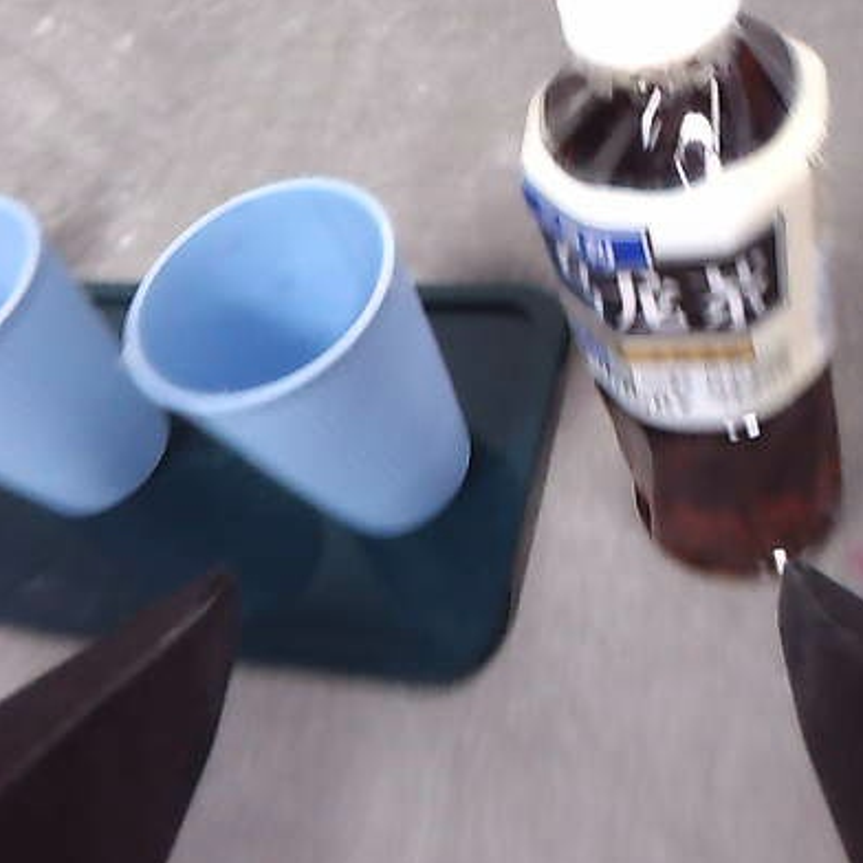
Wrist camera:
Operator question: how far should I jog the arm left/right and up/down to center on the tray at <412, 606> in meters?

0.032 m to the left and 0.123 m down.

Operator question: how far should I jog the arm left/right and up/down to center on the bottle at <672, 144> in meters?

0.029 m to the right and 0.044 m up.

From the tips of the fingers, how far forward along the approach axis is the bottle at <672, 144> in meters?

The bottle at <672, 144> is 0.074 m ahead.

